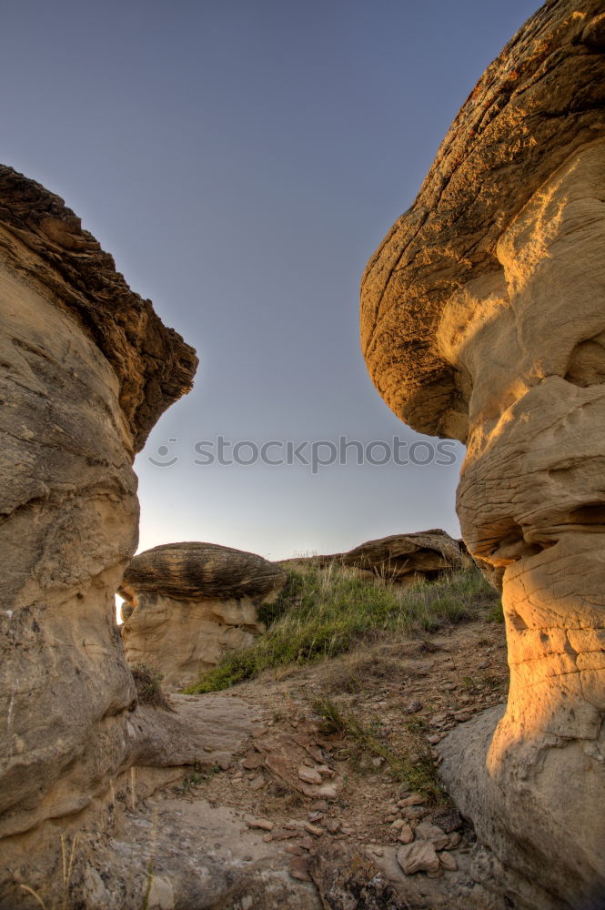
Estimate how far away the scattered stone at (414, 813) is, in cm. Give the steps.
Edges: (402, 812), (429, 812)
Actual span ≈ 16.7 cm
Span in the image = 429 − 402 = 27 px
Focal length ≈ 450 px
Depth = focal length × actual span / span in the image = 450 × 16.7 / 27 = 278.3 cm
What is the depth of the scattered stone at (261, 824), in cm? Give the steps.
Edges: (244, 820), (274, 826)
Actual span ≈ 19.5 cm
Span in the image = √((274 − 244)² + (826 − 820)²) = 31 px
Depth = focal length × actual span / span in the image = 450 × 19.5 / 31 = 283.1 cm
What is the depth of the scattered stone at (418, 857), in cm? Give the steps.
Edges: (396, 858), (439, 858)
Actual span ≈ 22.7 cm
Span in the image = 439 − 396 = 43 px
Depth = focal length × actual span / span in the image = 450 × 22.7 / 43 = 237.6 cm
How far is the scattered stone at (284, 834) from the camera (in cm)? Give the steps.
Edges: (269, 835), (299, 831)
Actual span ≈ 18.4 cm
Span in the image = √((299 − 269)² + (835 − 831)²) = 30 px
Depth = focal length × actual span / span in the image = 450 × 18.4 / 30 = 276.0 cm
